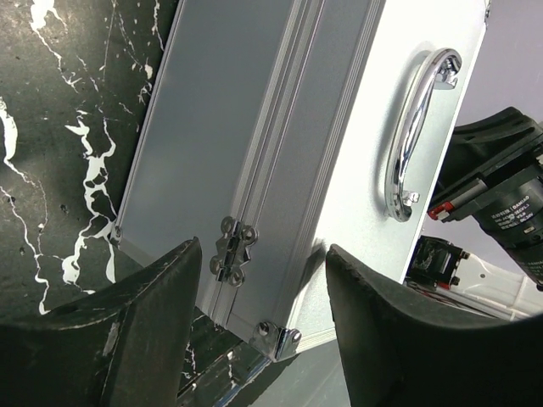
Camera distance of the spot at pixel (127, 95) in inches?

8.7 inches.

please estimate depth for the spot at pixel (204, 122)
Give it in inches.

7.1 inches.

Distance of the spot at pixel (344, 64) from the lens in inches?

5.2 inches.

